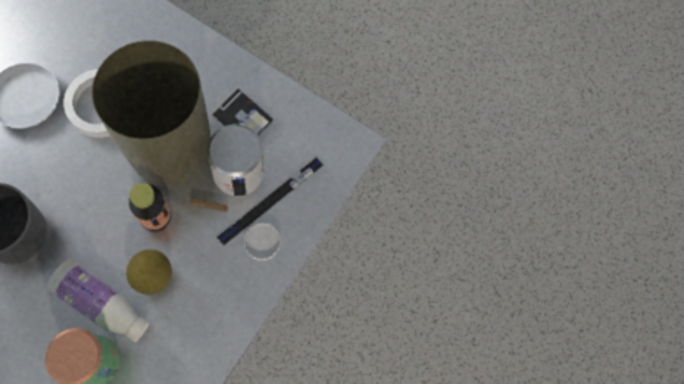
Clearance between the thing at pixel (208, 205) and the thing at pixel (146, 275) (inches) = 3.2
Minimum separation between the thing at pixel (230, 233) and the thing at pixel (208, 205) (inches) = 0.8
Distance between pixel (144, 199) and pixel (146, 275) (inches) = 4.3
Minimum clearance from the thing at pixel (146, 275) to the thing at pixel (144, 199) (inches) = 1.2
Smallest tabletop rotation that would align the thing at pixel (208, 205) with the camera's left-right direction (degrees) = 11
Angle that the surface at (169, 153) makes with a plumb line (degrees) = 0
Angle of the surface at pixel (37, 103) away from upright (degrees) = 90
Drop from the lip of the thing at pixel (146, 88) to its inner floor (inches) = 8.8
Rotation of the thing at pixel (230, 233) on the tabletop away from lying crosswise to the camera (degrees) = 41
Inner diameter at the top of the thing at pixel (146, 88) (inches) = 5.0
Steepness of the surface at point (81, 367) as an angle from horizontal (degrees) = 1
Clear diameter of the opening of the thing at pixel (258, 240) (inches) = 1.9
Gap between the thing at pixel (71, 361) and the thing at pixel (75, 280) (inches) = 0.3
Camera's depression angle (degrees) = 75
